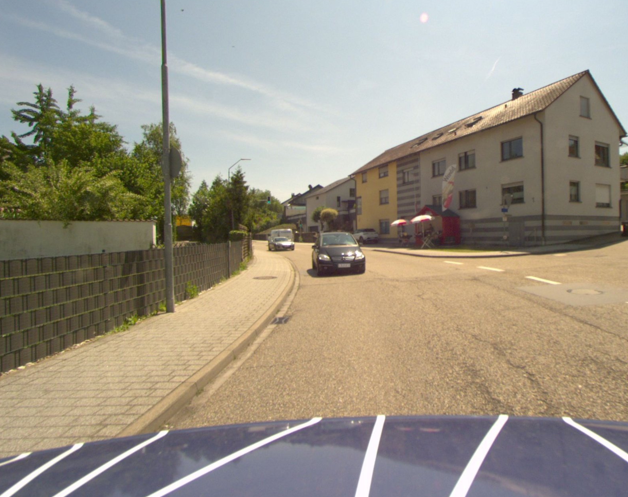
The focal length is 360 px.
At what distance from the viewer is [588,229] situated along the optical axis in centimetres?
1981

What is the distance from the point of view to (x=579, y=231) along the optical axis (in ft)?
63.9

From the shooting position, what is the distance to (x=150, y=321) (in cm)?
726

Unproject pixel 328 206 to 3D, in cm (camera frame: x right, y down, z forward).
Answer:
(282, -681, 5857)

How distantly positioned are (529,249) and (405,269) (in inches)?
331

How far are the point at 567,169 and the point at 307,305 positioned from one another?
1909 cm

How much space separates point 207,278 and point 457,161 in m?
21.1

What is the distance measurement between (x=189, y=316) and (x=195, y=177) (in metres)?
28.1

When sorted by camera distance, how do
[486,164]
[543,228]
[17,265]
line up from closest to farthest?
[17,265] → [543,228] → [486,164]

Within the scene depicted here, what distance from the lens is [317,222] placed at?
62995mm

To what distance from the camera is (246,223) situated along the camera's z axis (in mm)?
22648

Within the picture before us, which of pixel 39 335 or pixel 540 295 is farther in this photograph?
pixel 540 295

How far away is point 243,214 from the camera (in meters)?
23.7

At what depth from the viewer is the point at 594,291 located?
7528 mm

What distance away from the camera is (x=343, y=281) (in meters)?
12.3

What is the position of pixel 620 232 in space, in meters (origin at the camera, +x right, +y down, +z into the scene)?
(20.80, -1.02, 21.08)

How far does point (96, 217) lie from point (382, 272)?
38.9 ft

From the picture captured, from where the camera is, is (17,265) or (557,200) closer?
(17,265)

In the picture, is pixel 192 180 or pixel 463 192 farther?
pixel 192 180

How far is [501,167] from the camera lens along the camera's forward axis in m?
21.3

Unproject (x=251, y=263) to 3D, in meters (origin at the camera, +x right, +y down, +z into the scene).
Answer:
(-3.01, 0.74, 19.87)

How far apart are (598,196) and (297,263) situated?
19.7 meters

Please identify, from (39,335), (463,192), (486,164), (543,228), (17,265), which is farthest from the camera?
(463,192)
